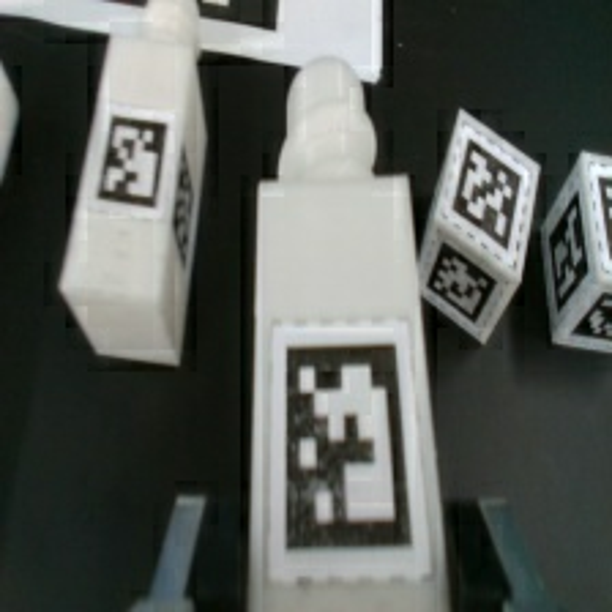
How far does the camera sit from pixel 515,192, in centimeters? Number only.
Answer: 15.2
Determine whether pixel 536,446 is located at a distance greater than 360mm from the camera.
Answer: Nope.
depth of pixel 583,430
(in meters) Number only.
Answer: 0.162
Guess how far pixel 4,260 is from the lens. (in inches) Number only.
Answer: 6.5
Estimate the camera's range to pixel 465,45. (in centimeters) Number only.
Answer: 20.8
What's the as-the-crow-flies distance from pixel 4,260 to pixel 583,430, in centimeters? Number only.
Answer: 22.3
